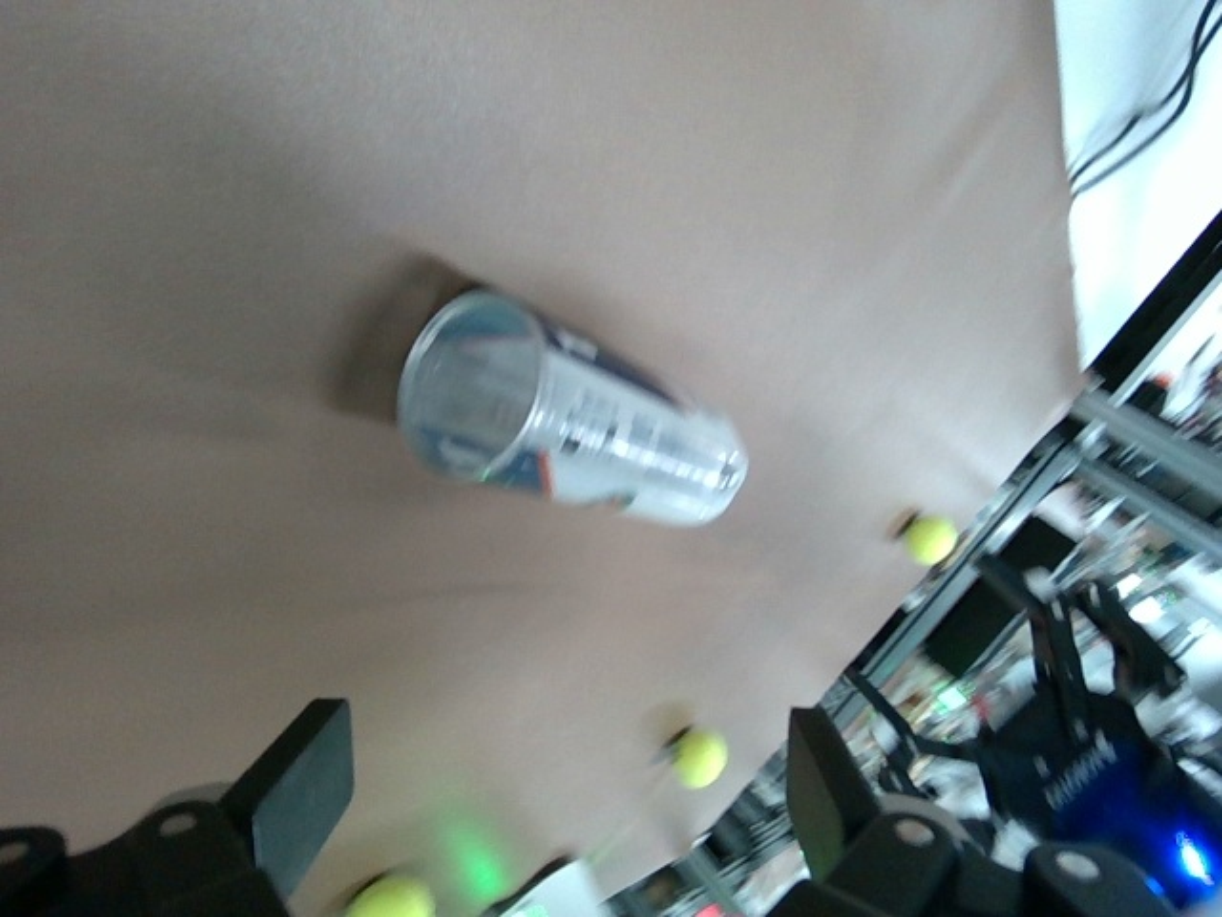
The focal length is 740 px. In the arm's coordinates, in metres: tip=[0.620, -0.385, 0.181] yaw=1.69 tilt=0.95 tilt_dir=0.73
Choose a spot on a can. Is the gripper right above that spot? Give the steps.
Can: pixel (579, 411)
Going straight down, the gripper lands at: (253, 346)
Error right in the image ≈ 0.094 m
Error up in the image ≈ -0.041 m
Image right, in the arm's axes = (cos(yaw), sin(yaw)) = (cos(1.69), sin(1.69)) = (-0.119, 0.993)
Image up, in the arm's axes = (-sin(yaw), cos(yaw)) = (-0.993, -0.119)
Move = error right × image right + error up × image up = 0.094 × (-0.119, 0.993) + (-0.041) × (-0.993, -0.119) = (0.030, 0.098) m
Goal = tip + move = (0.620, -0.385) + (0.030, 0.098) = (0.650, -0.287) m
Length of the move = √(0.030² + 0.098²) = 0.102 m
Lined up (within 0.02 m)? 0.102 ≥ 0.02, so no
